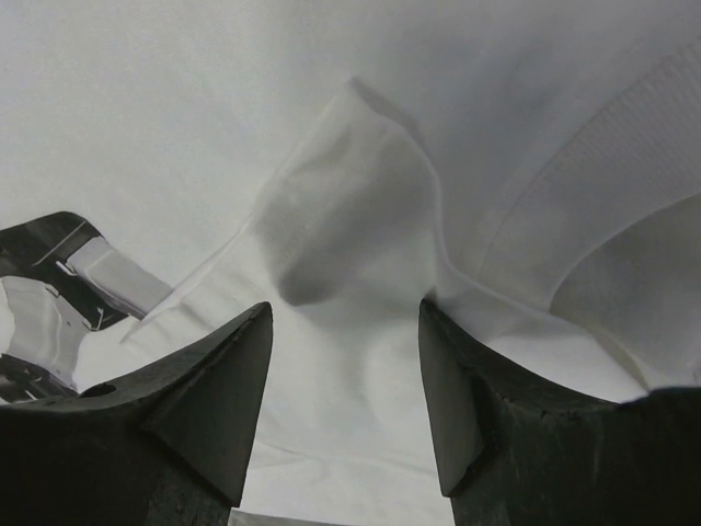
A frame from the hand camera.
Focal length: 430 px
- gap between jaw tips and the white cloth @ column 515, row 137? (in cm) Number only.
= 7.9
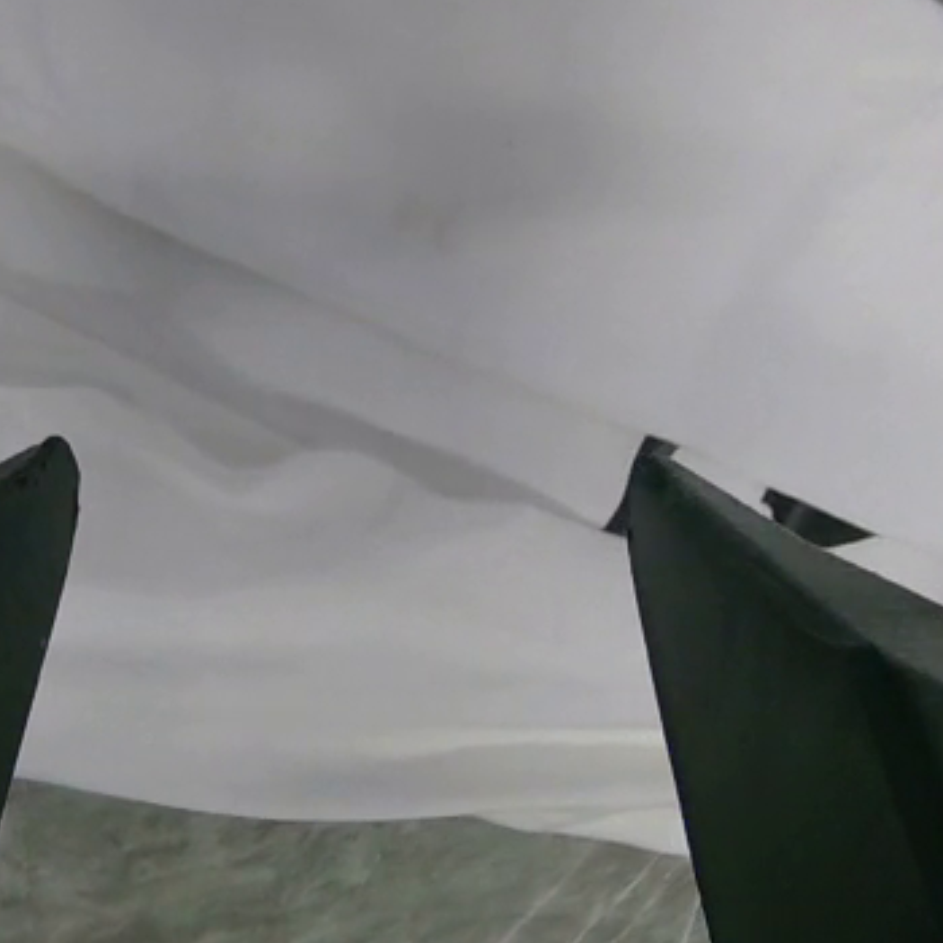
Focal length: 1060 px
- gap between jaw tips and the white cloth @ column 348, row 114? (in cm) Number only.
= 8.5
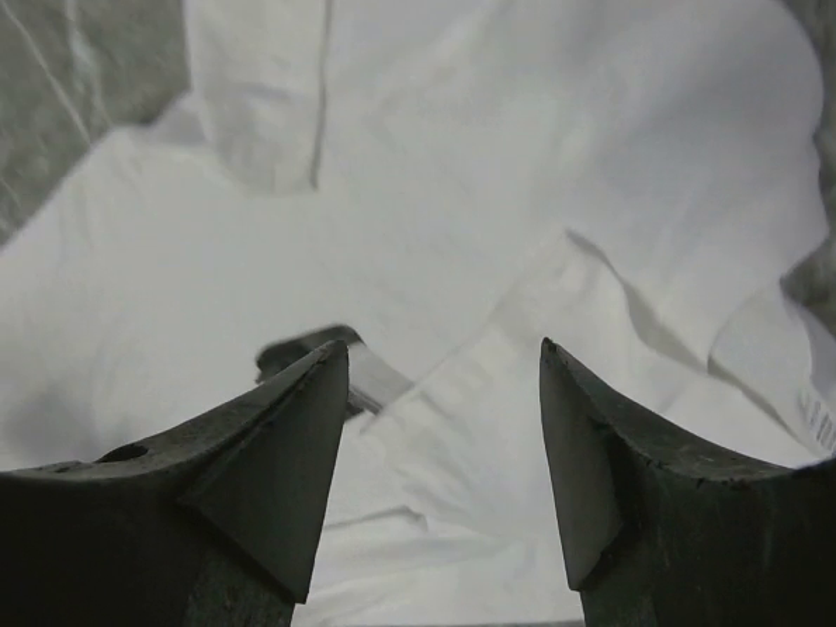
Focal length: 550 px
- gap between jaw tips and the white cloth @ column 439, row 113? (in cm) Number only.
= 11.5
